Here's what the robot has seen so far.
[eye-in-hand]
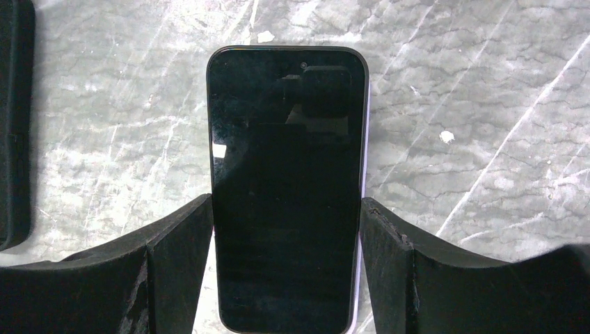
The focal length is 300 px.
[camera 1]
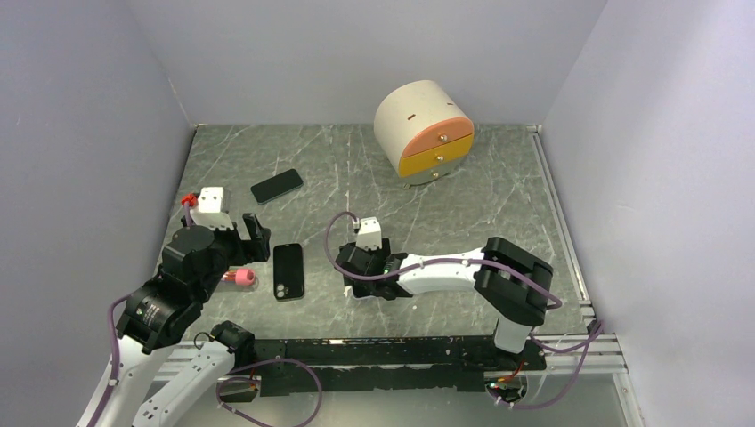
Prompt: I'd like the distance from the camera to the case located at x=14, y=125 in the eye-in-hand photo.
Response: 6.7 inches.

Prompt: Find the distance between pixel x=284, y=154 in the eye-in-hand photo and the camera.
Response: Depth: 5.4 inches.

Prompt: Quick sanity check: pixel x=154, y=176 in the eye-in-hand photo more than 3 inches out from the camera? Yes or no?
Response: Yes.

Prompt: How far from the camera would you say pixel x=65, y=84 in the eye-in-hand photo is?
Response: Pixel x=65, y=84 in the eye-in-hand photo sits about 6.8 inches away.

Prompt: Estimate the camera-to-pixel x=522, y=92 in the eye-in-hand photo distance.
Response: The depth is 6.2 inches.

